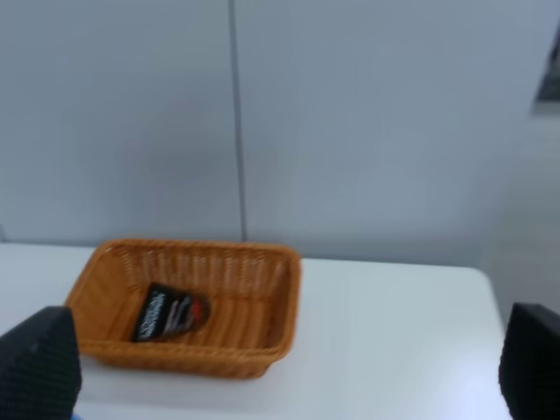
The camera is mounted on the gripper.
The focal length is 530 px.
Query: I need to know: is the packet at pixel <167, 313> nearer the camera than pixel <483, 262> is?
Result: yes
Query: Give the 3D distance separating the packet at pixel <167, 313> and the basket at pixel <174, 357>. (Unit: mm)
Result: 60 millimeters
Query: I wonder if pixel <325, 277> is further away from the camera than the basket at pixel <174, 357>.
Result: yes
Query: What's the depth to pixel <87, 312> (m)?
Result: 0.704 meters
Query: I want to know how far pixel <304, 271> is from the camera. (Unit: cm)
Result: 85.4 centimeters
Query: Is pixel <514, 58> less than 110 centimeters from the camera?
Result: yes
